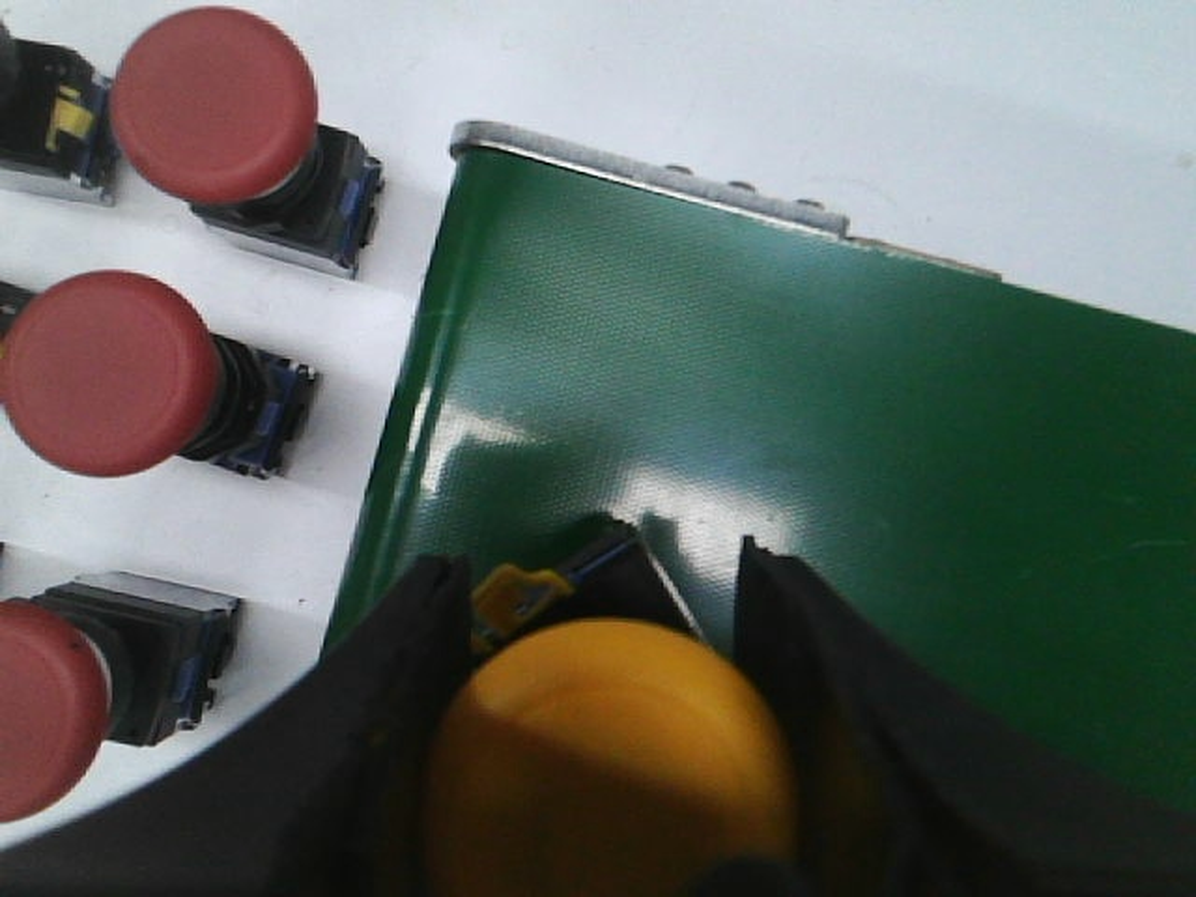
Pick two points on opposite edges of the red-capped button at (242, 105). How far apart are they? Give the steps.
Physical size ≈ 3.7 cm
Edges: (113, 105), (316, 105)
Apparent size = 316 - 113 = 203 px
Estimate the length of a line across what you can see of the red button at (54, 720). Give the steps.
Physical size ≈ 3.2 cm
Edges: (54, 615), (54, 802)
Apparent size = 802 - 615 = 187 px
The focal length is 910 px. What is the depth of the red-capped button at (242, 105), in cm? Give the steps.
Distance = focal length · physical size / apparent size = 910 · 3.7 / 203 = 16.6 cm
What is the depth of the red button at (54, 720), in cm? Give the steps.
Distance = focal length · physical size / apparent size = 910 · 3.2 / 187 = 15.6 cm
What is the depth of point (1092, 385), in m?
0.18
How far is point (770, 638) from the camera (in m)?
0.12
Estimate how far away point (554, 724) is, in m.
0.10
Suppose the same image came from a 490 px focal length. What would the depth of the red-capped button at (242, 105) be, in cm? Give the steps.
Distance = focal length · physical size / apparent size = 490 · 3.7 / 203 = 8.9 cm
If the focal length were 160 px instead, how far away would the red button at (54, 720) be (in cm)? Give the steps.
Distance = focal length · physical size / apparent size = 160 · 3.2 / 187 = 2.7 cm
